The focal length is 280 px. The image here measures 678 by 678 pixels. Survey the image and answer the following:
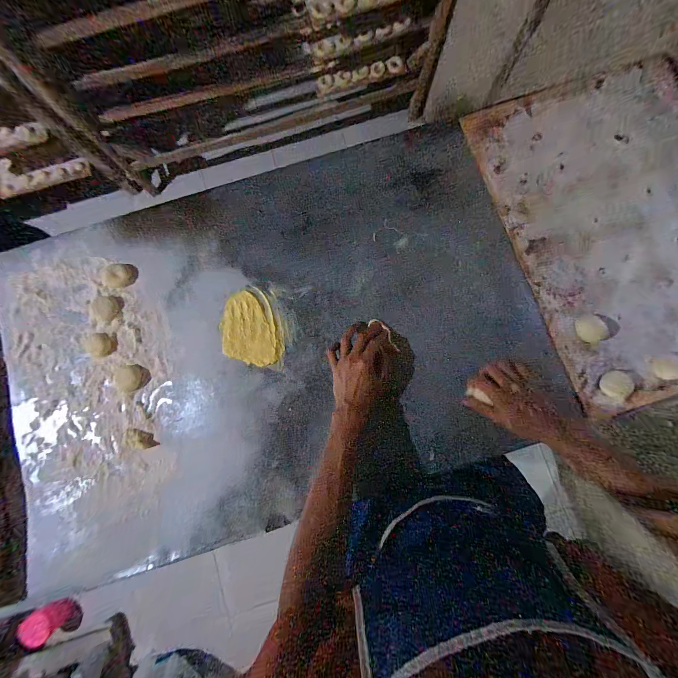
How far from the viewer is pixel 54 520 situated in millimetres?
503

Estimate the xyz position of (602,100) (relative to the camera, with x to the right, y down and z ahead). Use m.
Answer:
(0.515, -0.466, 0.556)

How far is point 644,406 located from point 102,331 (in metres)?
0.955

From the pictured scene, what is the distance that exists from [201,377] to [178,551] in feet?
0.978

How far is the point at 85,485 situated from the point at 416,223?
2.545 feet

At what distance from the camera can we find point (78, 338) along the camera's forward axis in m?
0.529

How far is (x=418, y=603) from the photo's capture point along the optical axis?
365mm

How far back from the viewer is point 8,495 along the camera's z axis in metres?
0.535

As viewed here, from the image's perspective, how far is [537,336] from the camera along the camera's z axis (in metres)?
0.495

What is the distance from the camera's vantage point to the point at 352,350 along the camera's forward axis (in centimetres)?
47.2

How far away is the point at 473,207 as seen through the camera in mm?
542

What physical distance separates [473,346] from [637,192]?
434 mm

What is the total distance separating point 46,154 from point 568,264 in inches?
74.19

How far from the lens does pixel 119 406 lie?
1.692ft

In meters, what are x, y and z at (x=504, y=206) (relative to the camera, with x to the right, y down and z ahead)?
(0.313, -0.250, 0.537)

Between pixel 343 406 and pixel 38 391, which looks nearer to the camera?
pixel 343 406

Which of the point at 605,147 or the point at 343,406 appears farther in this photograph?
the point at 605,147

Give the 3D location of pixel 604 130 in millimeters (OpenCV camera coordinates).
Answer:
(512, -401, 548)

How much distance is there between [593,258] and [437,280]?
0.905 feet

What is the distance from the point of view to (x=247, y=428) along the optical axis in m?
0.505
